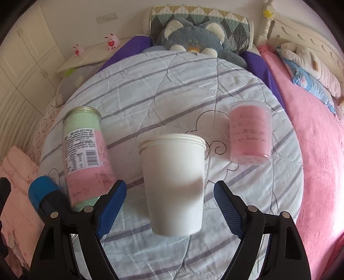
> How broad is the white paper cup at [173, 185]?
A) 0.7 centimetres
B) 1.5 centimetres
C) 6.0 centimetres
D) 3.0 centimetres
C)
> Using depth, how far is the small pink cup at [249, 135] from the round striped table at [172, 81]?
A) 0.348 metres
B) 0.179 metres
B)
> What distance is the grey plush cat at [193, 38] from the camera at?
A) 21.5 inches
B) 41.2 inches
A)
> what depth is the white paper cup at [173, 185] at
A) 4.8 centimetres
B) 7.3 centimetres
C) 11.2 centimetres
C)
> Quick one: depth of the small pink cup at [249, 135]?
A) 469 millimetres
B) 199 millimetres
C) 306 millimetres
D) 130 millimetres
D)
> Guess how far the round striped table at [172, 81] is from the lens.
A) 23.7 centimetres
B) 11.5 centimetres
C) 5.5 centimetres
A)
